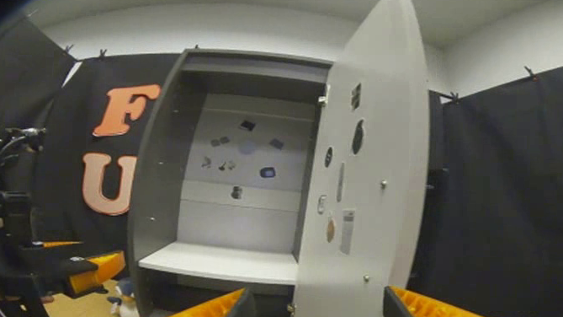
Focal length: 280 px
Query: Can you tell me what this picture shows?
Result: It shows a grey and white cabinet with its door open and stickers on the inside, set against dark curtains with orange letters on the left and orange gripper fingers at the bottom.
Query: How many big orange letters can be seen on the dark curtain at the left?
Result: There are two big orange letters on the curtain.
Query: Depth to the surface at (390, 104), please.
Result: 208 mm
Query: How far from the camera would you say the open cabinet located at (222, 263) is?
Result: 639 mm
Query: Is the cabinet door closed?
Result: No, the cabinet door is standing open.
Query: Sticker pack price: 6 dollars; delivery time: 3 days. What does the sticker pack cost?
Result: The sticker pack costs 6 dollars.
